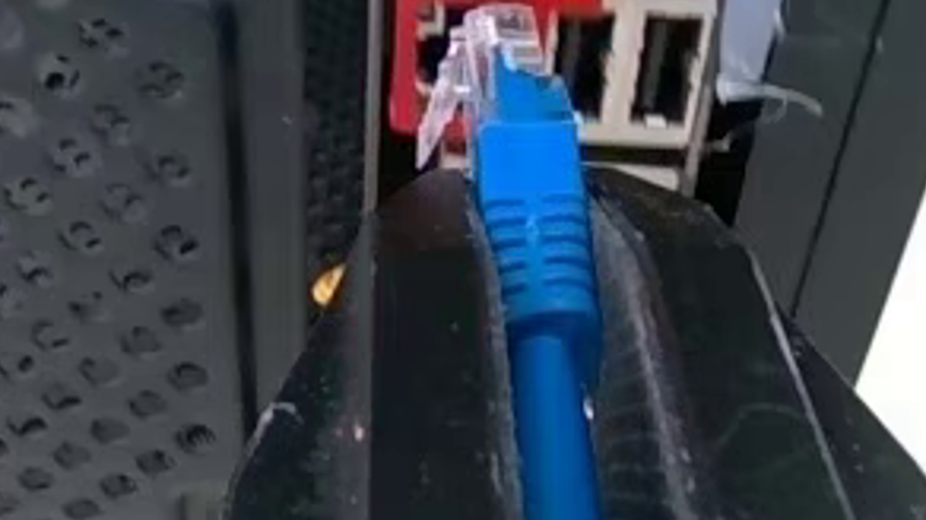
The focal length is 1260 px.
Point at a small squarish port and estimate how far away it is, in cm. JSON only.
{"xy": [658, 106], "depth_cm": 12.6}
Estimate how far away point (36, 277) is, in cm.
14.3
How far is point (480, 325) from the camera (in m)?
0.072
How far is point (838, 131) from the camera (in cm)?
13.1
